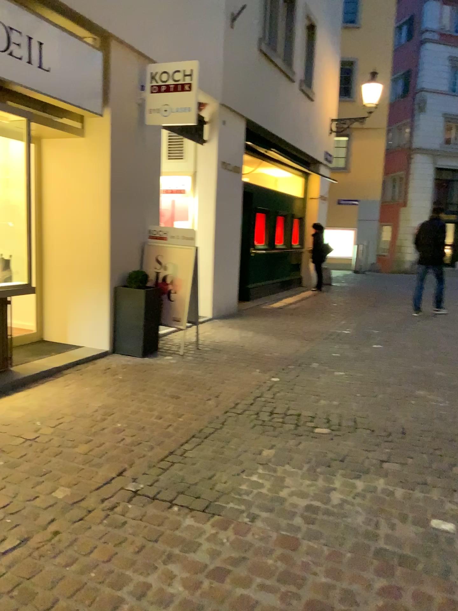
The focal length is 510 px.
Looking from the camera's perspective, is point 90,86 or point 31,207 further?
point 90,86

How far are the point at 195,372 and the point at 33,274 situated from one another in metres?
1.66

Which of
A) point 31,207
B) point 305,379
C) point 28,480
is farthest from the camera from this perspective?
point 305,379

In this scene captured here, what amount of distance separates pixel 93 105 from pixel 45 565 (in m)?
3.94

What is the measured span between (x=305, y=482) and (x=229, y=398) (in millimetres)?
1422

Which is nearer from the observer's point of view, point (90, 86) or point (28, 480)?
point (28, 480)

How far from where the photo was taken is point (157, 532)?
2230 mm

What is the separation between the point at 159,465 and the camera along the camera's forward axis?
288 cm

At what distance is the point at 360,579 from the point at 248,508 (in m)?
0.65

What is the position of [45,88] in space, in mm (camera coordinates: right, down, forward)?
(-1494, -1720, 4129)

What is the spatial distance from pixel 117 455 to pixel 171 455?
322 millimetres

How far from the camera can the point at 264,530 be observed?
88.4 inches

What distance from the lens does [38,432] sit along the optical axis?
127 inches

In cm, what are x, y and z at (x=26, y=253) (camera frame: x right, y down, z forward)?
(-167, -38, 419)

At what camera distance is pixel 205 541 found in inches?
84.9

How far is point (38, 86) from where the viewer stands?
13.3ft

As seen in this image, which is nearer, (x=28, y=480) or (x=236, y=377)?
(x=28, y=480)

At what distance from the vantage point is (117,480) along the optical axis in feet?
8.85

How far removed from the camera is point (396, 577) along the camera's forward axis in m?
1.94

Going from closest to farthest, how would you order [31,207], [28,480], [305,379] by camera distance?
[28,480], [31,207], [305,379]

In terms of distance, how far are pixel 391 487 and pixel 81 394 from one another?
2.41 m

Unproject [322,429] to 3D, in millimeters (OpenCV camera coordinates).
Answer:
(632, 879, 3396)

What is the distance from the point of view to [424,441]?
3.21 m
